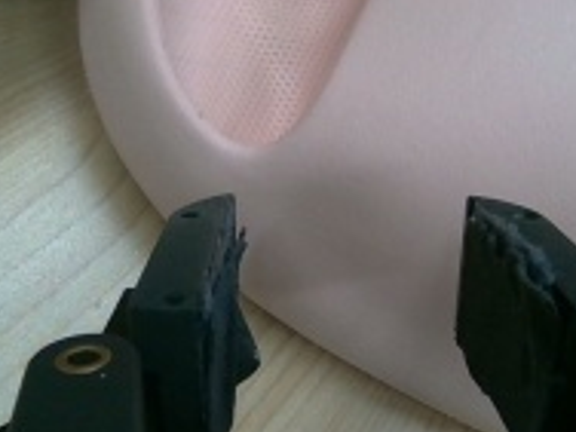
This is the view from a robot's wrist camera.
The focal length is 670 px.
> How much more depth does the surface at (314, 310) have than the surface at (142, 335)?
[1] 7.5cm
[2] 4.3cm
[1]
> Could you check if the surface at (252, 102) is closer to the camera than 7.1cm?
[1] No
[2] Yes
[1]
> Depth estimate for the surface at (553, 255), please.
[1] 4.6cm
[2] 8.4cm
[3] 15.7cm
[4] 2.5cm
[2]
